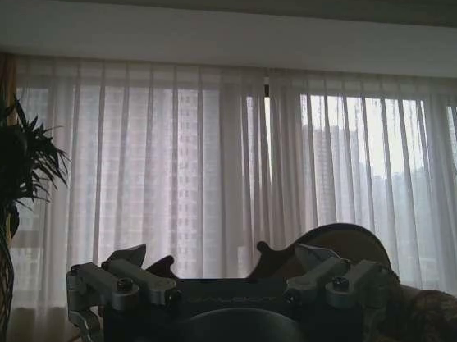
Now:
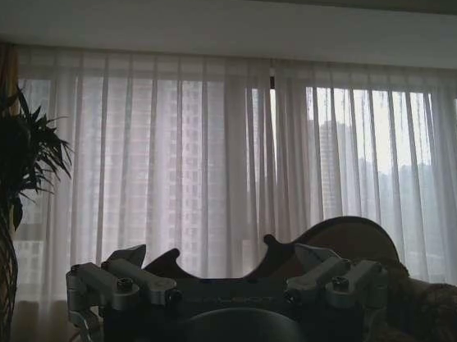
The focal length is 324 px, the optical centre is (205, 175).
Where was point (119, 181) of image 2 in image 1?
[115, 188]
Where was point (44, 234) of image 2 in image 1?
[41, 241]
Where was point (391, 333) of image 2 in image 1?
[381, 339]
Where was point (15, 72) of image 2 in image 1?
[14, 82]
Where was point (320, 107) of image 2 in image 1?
[314, 115]
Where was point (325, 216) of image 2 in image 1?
[319, 223]
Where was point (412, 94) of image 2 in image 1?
[404, 102]
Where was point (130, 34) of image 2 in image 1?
[126, 44]
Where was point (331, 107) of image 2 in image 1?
[325, 114]
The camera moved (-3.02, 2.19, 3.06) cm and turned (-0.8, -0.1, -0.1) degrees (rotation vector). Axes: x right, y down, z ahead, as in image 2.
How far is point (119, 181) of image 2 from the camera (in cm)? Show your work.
Same point in image 1: (115, 188)
Lens distortion: small
Without the rotation = (115, 188) rotated by (0.8, 0.1, 0.1) degrees = (116, 183)
Shift in x = 116 - 119 = -3 px, too small to triangulate
Depth by eye ~ 231.5 cm
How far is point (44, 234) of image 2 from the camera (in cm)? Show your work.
Same point in image 1: (41, 241)
Lens distortion: small
Without the rotation = (41, 241) rotated by (0.8, 0.1, 0.1) degrees = (42, 236)
Shift in x = 42 - 44 = -2 px, too small to triangulate
Depth by eye ~ 224.2 cm
